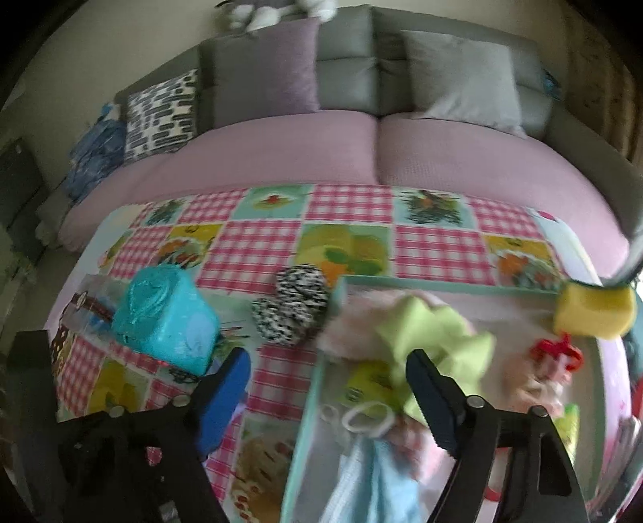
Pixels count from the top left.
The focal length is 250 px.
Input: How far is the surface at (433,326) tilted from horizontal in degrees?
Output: 26
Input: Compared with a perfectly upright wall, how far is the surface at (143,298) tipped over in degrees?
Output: 86
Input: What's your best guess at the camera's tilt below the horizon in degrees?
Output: 49
